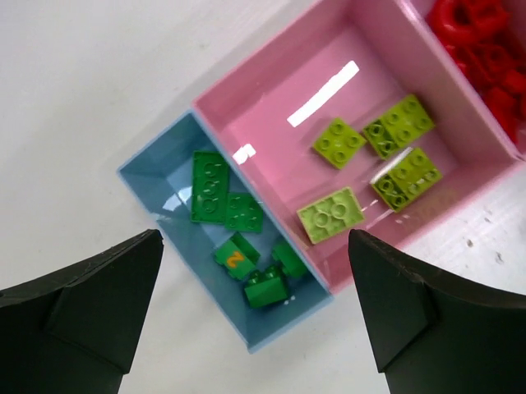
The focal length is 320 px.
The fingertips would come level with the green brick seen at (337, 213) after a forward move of 7.8 cm.
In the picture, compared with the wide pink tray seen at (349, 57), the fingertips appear lower.
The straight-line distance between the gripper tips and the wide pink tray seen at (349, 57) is 20.0 cm.
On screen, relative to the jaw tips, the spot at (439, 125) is higher.
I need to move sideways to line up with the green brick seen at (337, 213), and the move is 6.5 cm right.
